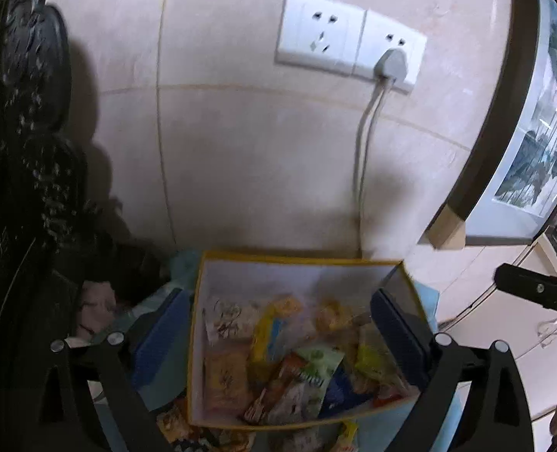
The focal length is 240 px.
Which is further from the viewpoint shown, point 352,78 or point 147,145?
point 147,145

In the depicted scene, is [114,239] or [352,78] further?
[114,239]

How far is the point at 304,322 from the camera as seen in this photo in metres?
0.357

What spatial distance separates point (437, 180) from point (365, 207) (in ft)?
0.463

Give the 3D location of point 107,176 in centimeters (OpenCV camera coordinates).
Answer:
(-25.3, -7.2, 27.9)

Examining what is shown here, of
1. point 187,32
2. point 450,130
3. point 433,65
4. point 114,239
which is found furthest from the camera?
point 114,239

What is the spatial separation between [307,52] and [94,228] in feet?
1.087

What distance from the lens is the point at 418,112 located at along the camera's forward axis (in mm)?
250

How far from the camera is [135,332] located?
0.071 m

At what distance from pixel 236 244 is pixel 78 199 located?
260 mm

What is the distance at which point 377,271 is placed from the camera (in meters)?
0.372

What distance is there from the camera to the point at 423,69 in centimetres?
20.7

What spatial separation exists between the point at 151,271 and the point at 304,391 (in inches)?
10.92

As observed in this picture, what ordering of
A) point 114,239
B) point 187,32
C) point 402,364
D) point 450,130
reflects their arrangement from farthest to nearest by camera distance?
point 114,239, point 450,130, point 187,32, point 402,364

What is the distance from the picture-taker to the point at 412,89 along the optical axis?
0.734ft

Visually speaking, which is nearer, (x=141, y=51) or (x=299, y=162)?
(x=141, y=51)

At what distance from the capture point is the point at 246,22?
173 millimetres

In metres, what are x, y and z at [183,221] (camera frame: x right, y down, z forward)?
(-0.150, -0.007, 0.352)

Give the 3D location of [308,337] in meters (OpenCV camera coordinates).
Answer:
(0.047, 0.173, 0.334)

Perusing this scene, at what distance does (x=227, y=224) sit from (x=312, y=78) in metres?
0.242

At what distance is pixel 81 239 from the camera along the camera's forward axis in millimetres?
247

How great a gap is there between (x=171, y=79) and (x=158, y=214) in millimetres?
208

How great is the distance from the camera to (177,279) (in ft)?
1.134
